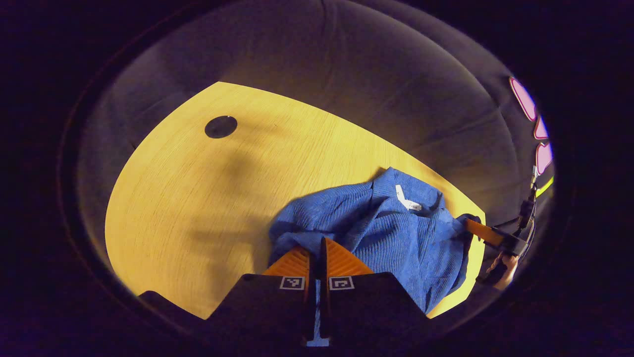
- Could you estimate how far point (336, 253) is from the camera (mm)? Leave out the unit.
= 103
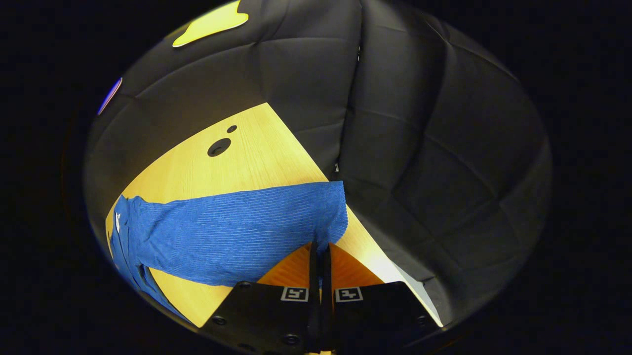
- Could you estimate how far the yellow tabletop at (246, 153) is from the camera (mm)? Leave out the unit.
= 236
